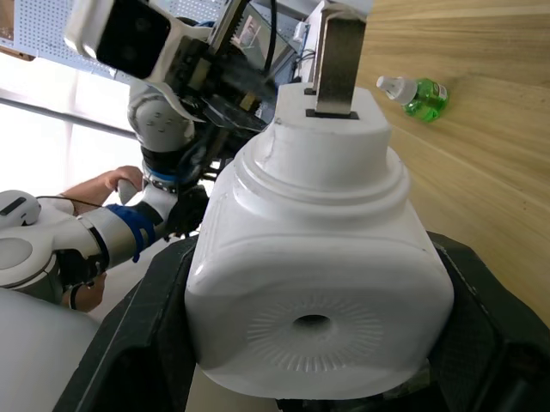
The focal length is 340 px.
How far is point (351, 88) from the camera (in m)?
0.07
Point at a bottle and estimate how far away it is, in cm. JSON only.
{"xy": [423, 98], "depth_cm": 37.7}
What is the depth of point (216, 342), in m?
0.07
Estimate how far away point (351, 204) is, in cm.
6.4
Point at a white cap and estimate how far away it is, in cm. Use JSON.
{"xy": [400, 89], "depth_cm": 37.0}
